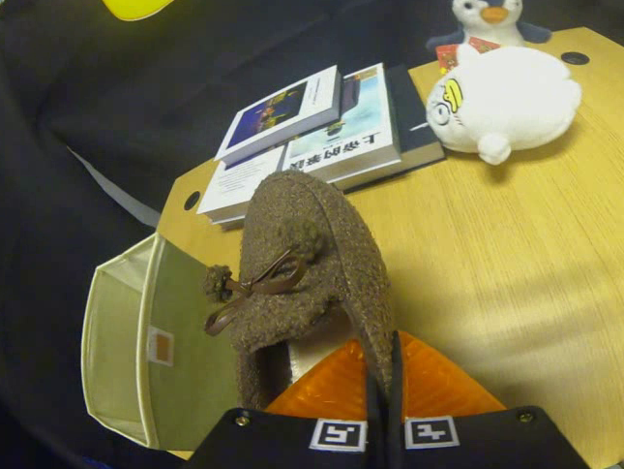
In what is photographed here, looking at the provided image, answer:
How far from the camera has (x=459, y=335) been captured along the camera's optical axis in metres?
0.249

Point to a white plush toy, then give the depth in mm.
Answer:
(503, 102), 248 mm

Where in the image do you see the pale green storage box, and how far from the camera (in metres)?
(144, 345), 0.252 metres

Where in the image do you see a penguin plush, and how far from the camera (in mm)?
(490, 12), 235 mm

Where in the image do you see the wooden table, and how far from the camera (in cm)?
[579, 258], 21.2 cm

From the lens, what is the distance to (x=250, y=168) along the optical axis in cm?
47.9

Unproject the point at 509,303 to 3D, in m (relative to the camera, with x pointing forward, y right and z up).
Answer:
(0.235, 0.173, -0.078)

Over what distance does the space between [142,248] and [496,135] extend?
1.481ft

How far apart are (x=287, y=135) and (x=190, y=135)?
42.5 centimetres

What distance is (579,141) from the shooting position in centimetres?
26.0

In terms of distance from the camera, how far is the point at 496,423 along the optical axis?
0.058 meters

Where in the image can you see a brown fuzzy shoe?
(304,267)

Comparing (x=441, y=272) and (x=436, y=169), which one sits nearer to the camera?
(x=441, y=272)

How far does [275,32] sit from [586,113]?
0.600 metres

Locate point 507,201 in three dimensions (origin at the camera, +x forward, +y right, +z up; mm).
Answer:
(287, 209, 38)

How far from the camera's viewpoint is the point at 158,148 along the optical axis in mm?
774

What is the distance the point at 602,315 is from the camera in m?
0.173

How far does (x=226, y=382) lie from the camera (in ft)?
1.038

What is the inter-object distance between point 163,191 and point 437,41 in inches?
35.16

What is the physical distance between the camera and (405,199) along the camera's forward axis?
0.365 metres

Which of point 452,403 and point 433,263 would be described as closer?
point 452,403

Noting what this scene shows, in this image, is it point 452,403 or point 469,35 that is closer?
point 452,403
